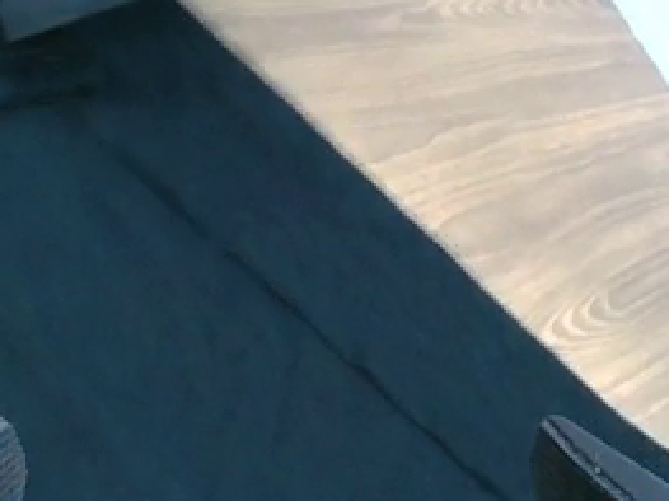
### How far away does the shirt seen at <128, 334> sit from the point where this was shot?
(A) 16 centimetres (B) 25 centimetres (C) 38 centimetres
C

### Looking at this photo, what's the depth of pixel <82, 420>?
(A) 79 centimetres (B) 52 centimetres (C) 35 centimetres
C

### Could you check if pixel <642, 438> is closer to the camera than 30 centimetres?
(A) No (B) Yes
A

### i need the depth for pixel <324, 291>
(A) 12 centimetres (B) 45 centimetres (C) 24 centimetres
B

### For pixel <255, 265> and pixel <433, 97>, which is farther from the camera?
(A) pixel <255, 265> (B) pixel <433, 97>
B

